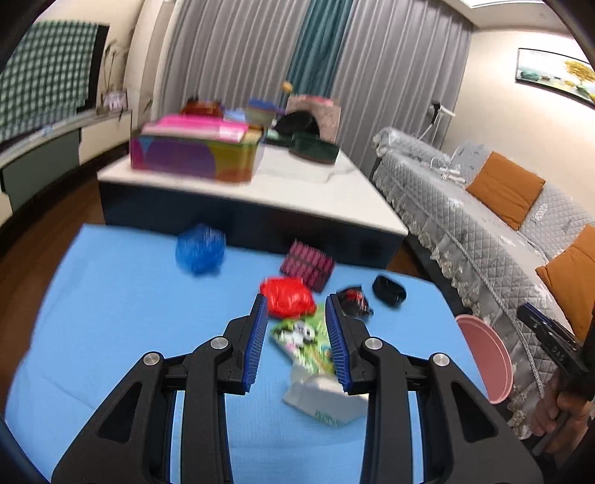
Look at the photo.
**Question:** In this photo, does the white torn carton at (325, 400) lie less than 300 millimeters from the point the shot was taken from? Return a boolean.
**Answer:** true

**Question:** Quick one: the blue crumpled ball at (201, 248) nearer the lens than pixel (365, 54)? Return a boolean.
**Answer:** true

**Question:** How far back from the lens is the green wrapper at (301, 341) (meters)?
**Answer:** 0.254 meters

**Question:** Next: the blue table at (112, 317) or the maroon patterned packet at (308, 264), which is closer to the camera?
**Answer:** the blue table

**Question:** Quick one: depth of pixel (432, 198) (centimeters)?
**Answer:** 98.0 centimeters

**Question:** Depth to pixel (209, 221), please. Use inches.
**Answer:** 13.8 inches

